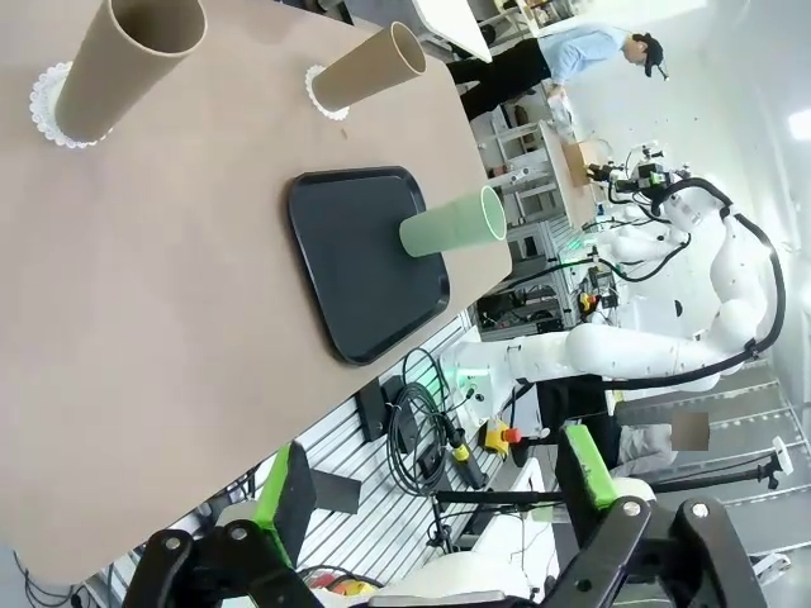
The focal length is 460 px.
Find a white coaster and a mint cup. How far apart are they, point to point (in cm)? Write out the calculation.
White coaster: at (338, 114), depth ≈ 67.3 cm
Mint cup: at (472, 221), depth ≈ 67.5 cm
Difference in the image plane ≈ 26.8 cm
Depth difference = 67.5 - 67.3 = 0.2 cm
Distance = sqrt(difference in the image plane^2 + depth difference^2) = sqrt(26.8^2 + 0.2^2) = 26.8 cm
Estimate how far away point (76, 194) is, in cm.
32.7
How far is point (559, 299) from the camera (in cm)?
245.6
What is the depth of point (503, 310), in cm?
289.9
